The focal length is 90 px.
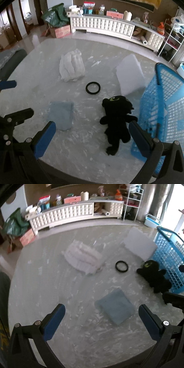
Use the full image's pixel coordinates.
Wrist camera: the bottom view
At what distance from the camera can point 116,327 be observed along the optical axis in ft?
0.604

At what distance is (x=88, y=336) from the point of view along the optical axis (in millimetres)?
176

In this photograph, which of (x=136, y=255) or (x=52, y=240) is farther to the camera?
(x=52, y=240)

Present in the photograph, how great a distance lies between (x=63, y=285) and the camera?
0.251 m

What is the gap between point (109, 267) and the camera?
0.279 meters

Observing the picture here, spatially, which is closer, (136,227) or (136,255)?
(136,255)

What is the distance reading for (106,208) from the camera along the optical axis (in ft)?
4.352

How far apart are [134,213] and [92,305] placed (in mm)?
2044

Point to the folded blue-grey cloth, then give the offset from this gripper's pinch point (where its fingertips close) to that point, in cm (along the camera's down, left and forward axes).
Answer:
(114,307), offset (4.4, -4.6, 8.3)

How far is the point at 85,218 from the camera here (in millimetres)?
1310

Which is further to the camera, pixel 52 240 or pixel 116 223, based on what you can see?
pixel 116 223

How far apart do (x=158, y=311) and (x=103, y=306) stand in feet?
0.577

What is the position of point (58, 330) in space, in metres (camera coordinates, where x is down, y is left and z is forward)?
(0.140, 0.091, 0.184)

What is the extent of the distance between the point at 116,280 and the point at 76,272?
5.04 inches

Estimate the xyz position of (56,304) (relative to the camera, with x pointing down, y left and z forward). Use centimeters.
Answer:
(7.9, 10.0, 22.0)

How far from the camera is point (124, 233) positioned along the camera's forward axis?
39.3cm

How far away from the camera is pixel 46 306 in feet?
0.710

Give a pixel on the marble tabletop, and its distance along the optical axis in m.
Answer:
(43, 283), 0.256 m

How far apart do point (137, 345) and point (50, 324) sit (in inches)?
8.74
